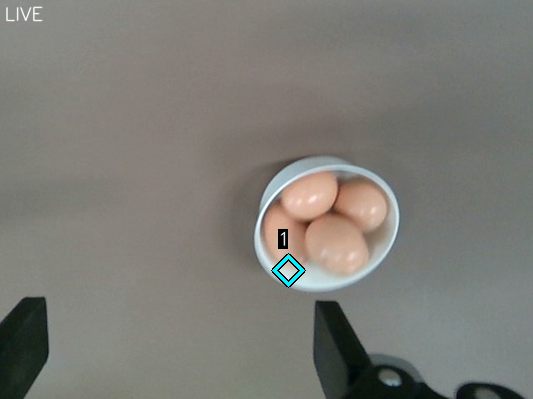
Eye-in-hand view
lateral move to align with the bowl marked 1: right: 7.6cm
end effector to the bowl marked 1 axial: 21.8cm
